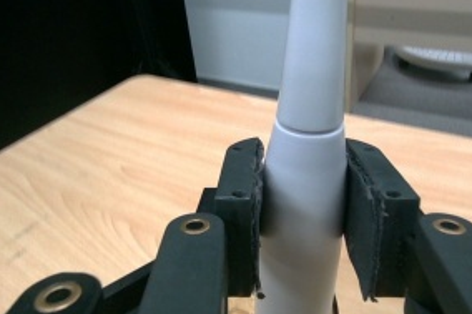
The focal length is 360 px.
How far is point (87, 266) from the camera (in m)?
0.273
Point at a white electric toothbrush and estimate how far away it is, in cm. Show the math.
Pixel: (304, 153)
Edges: (267, 144), (345, 148)
Apparent size = √((345 - 267)² + (148 - 144)²) = 78 px
True size ≈ 1.9 cm
Distance from the camera = focal length × true size / apparent size = 360 × 1.9 / 78 = 8.8 cm
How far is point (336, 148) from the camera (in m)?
0.088
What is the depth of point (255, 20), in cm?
138.7
